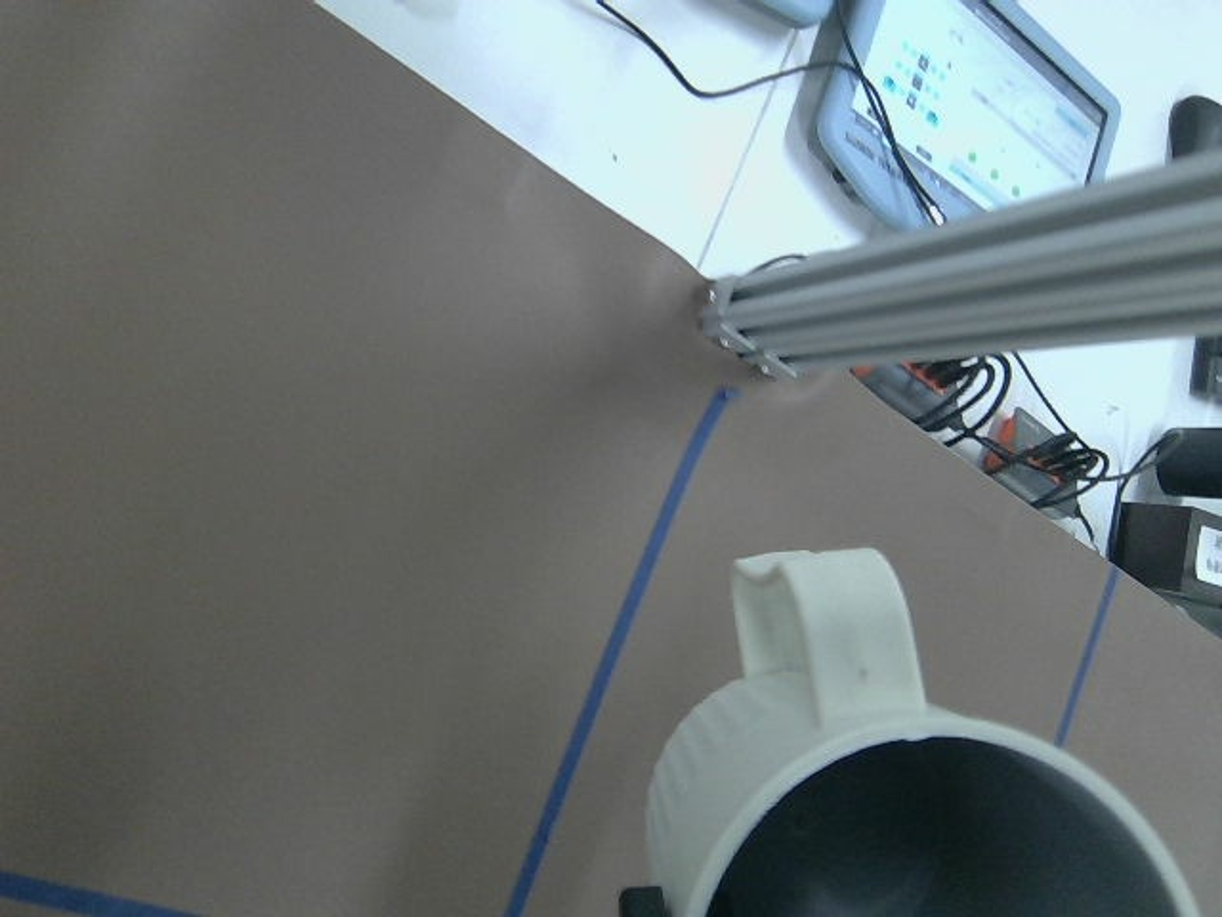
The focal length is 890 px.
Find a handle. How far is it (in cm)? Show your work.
Pixel: (825, 616)
Edges: (815, 555), (838, 718)
Apparent size = √((838 - 815)² + (718 - 555)²) = 165 px
Physical size ≈ 3.5 cm
Distance from the camera = focal length × physical size / apparent size = 890 × 3.5 / 165 = 18.9 cm
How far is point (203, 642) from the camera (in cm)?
40.0
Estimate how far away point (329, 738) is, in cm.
42.7
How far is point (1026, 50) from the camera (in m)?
0.747
